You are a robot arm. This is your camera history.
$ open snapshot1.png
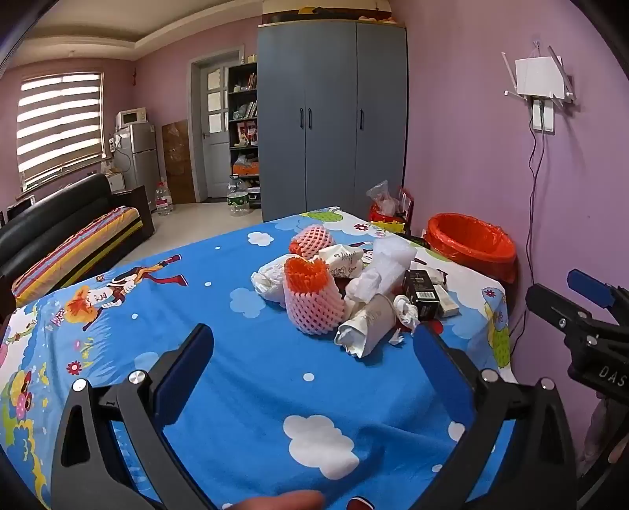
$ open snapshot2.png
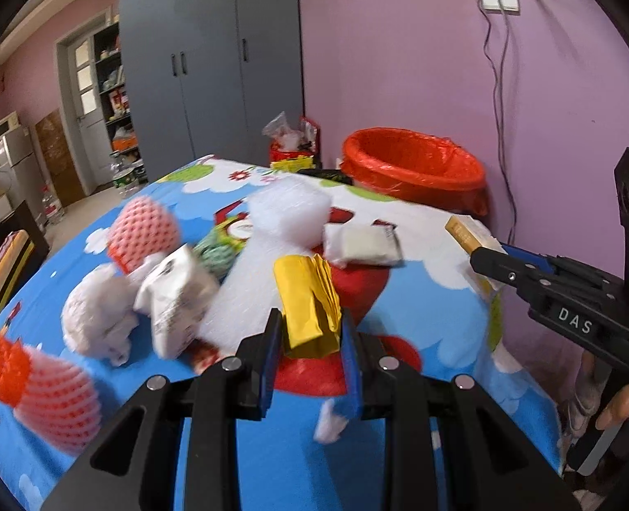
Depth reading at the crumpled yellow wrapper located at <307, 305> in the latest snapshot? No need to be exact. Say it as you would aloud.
Eleven centimetres.

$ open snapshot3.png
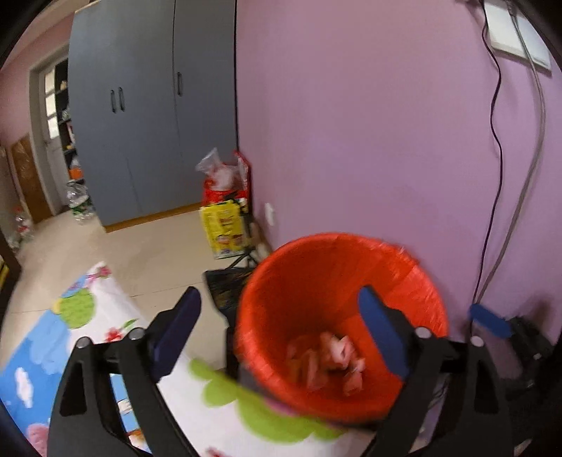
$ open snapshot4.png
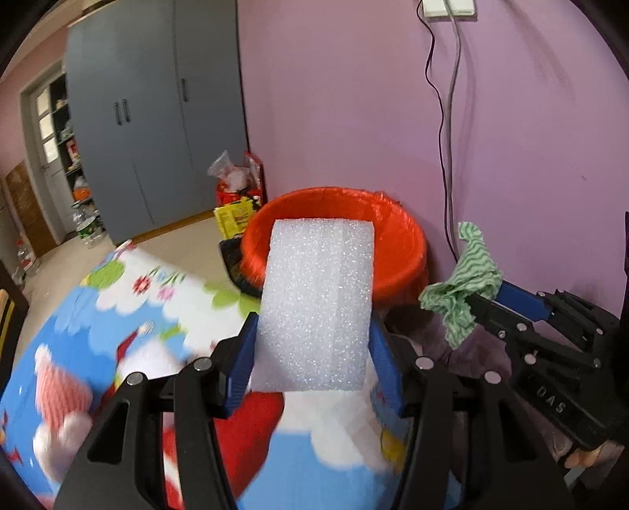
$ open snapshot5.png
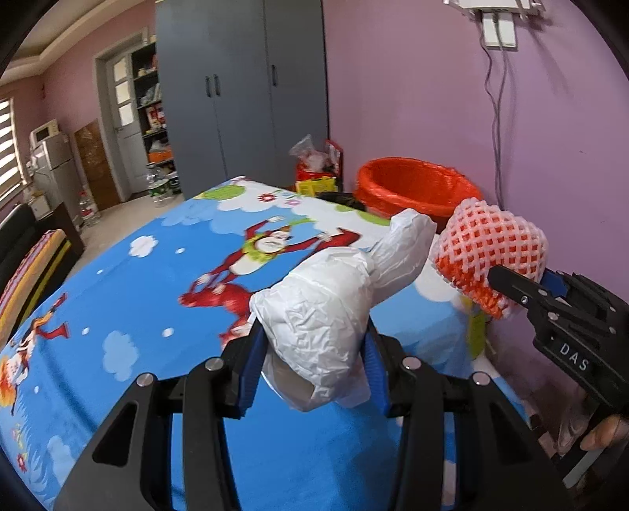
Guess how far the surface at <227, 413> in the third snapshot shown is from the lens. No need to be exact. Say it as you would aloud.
Fifteen centimetres.

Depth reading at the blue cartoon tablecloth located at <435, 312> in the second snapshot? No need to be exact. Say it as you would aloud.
Nineteen centimetres.

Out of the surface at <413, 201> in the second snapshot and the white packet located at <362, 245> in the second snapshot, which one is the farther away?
The surface at <413, 201> in the second snapshot.

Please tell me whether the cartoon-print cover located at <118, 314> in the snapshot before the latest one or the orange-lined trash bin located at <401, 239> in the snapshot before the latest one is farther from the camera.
The orange-lined trash bin.

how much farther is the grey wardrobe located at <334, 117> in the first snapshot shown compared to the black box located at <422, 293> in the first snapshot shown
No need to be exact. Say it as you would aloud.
One hundred thirty-three centimetres.

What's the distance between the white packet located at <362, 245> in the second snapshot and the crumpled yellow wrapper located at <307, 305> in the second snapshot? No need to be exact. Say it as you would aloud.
Twelve centimetres.

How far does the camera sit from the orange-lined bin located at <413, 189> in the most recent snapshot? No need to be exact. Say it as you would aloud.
Fifty-six centimetres.

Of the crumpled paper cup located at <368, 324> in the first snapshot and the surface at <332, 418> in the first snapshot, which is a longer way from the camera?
The crumpled paper cup located at <368, 324> in the first snapshot.

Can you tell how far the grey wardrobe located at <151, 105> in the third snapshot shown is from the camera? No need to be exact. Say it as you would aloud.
One hundred three centimetres.

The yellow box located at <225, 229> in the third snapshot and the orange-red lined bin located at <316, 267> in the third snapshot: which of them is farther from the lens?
The yellow box.

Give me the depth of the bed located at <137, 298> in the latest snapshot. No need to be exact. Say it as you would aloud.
Twenty-seven centimetres.

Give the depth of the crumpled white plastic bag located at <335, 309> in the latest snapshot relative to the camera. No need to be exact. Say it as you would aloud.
Ten centimetres.

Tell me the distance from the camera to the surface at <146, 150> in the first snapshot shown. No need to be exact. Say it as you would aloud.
Two hundred fifty-three centimetres.

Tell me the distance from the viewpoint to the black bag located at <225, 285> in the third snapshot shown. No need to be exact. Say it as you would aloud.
Forty-five centimetres.

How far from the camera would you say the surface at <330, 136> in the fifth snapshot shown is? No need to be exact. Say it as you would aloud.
One hundred sixty-seven centimetres.

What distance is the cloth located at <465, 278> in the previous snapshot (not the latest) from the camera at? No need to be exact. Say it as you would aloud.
Fourteen centimetres.

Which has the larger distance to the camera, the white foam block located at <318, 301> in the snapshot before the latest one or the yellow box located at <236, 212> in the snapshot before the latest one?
The yellow box.

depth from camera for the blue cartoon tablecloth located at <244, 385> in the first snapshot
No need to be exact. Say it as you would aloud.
Twenty-four centimetres.

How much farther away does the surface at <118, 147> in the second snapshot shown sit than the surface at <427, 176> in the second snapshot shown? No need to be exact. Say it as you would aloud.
One hundred thirty-three centimetres.

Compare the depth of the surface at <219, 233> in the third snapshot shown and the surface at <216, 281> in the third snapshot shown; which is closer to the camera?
The surface at <216, 281> in the third snapshot shown.

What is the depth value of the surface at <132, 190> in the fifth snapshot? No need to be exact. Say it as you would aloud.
Two hundred fifty-one centimetres.

